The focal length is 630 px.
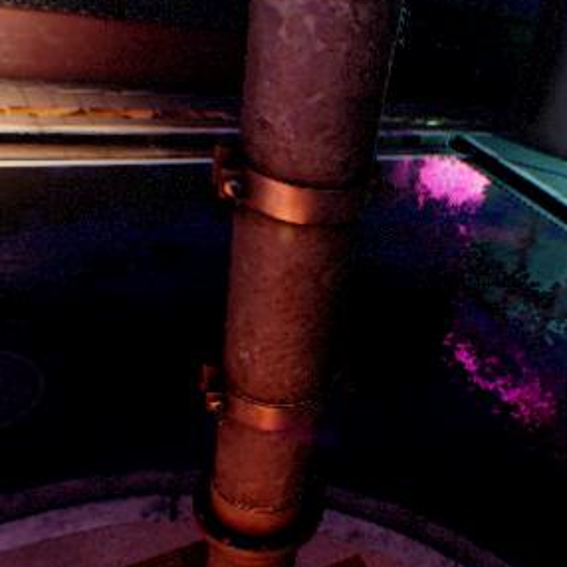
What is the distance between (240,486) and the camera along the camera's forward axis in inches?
51.1

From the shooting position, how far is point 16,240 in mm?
7311

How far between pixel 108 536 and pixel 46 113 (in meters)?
7.30

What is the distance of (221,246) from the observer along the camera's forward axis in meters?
7.71

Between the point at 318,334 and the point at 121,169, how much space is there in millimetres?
8477

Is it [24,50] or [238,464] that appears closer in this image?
[238,464]

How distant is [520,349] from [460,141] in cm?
657

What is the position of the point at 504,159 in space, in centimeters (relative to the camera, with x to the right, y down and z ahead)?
(413, -230, 1132)

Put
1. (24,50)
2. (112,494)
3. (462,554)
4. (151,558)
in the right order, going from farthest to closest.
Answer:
(24,50)
(112,494)
(462,554)
(151,558)

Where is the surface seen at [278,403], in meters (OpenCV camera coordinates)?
(0.00, 0.22, 1.16)

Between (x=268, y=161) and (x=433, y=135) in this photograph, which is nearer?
(x=268, y=161)

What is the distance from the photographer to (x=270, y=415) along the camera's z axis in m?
1.17

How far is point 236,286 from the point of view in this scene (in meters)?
1.10

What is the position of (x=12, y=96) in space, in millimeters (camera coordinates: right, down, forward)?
(-3719, -2652, 10292)

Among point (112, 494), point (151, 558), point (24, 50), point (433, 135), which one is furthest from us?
point (433, 135)

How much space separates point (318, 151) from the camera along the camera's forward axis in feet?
3.00

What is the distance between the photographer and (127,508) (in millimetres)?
4259

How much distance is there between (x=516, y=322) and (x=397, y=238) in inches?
83.6

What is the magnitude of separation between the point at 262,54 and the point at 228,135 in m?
9.64

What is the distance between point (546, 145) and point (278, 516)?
12.5m

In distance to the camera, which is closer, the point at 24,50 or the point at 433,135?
the point at 24,50

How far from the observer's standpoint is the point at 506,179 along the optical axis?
11.0 metres

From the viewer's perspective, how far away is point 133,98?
11035mm
